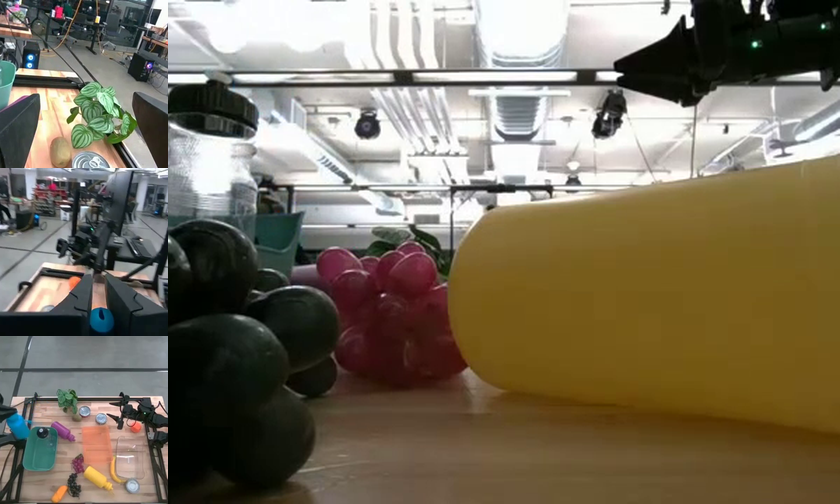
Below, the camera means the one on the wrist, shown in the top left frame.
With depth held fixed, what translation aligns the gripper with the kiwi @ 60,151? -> 0.042 m left / 0.237 m down
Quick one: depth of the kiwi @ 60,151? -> 0.377 m
